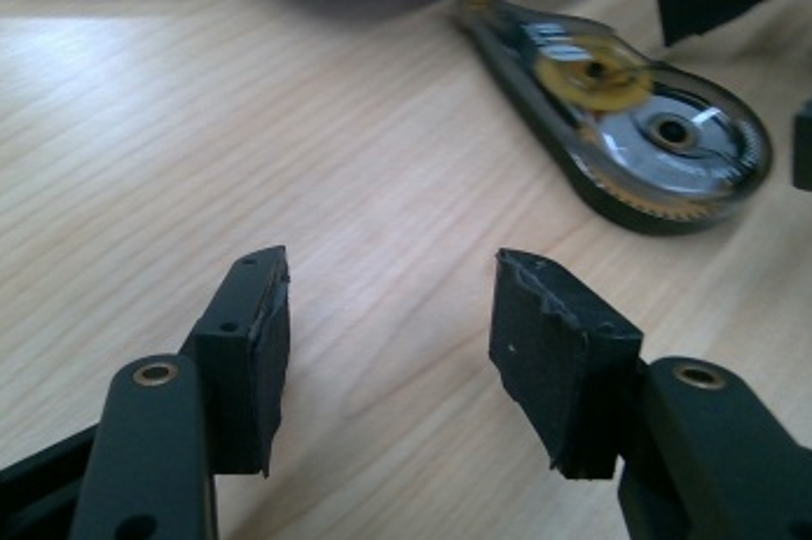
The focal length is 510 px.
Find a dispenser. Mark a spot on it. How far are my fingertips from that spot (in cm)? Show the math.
Where the fingertips would meet: at (387, 289), depth: about 11.2 cm
Dispenser: at (642, 118), depth: about 13.2 cm
Ahead = object depth - fingertip depth = 13.2 - 11.2 = 2.0 cm
Right of the fingertips: about 6.9 cm
Down from the fingertips: about -4.5 cm
Total distance = sqrt(ahead^2 + right^2 + down^2) = sqrt(2.0^2 + 6.9^2 + (-4.5)^2) = 8.5 cm
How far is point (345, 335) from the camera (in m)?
0.114
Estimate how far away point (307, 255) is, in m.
0.124
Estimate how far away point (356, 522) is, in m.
0.096
